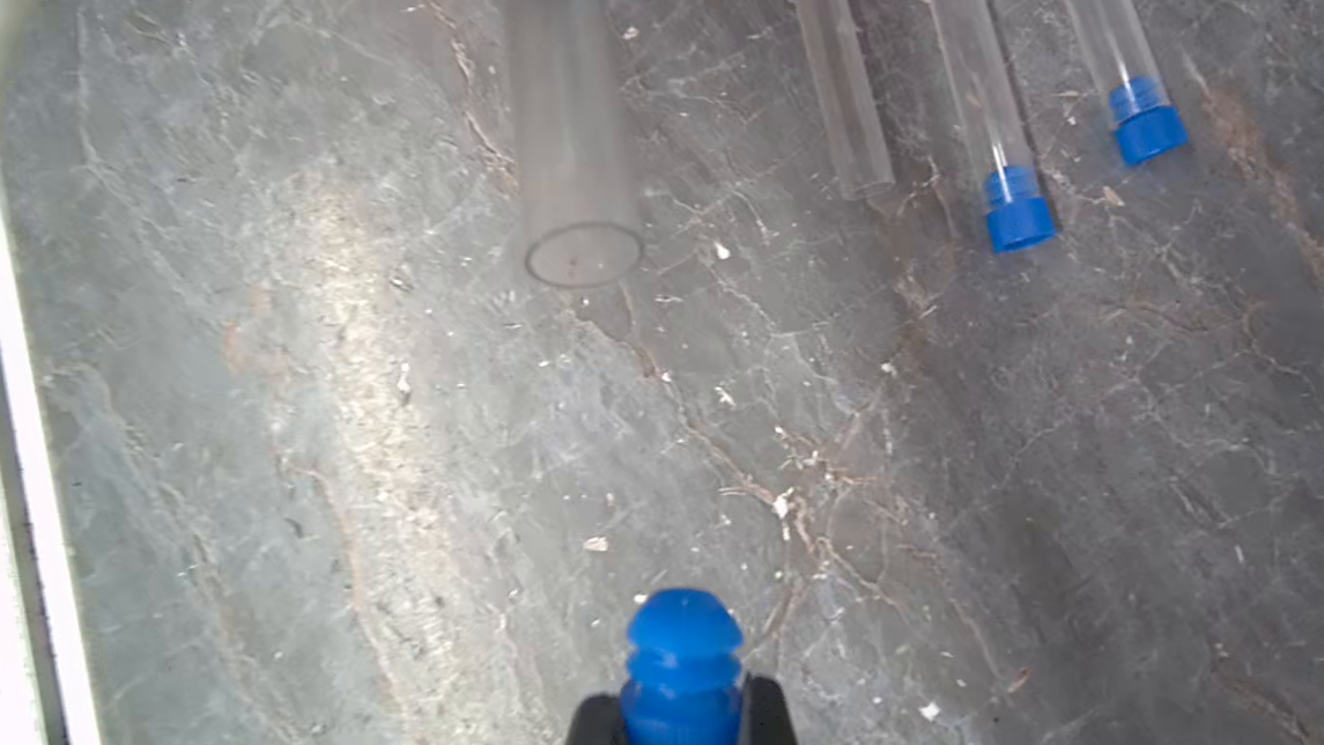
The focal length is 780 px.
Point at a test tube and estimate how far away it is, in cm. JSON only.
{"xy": [991, 127], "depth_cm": 22.2}
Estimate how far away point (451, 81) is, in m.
0.25
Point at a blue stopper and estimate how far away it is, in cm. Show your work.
Location: (683, 672)
Endpoints: (621, 706), (740, 711)
Size in the image = √((740 - 621)² + (711 - 706)²) = 119 px
Physical size ≈ 1.4 cm
Distance = focal length · physical size / size in the image = 780 · 1.4 / 119 = 9.2 cm
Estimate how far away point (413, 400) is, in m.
0.24
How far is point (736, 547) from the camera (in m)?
0.22
